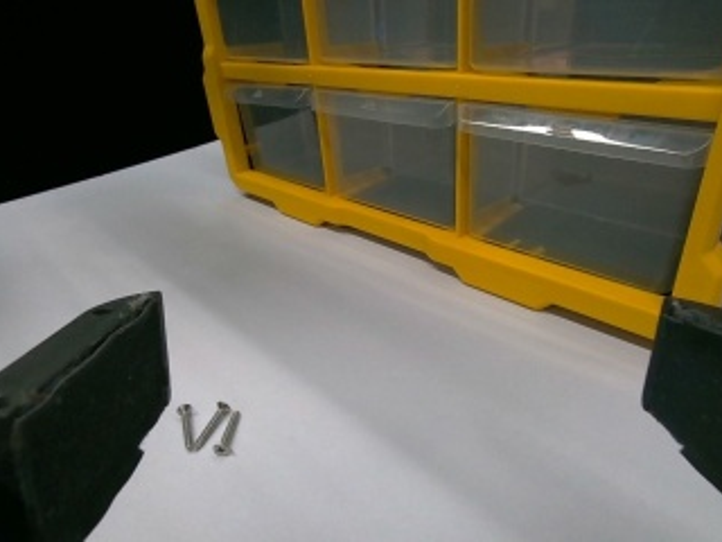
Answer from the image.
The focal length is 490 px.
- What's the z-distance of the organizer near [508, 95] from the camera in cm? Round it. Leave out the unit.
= 24
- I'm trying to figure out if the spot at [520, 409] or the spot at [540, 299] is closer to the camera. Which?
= spot at [520, 409]
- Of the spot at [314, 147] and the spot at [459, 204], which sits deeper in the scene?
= spot at [314, 147]
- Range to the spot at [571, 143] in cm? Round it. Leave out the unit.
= 22
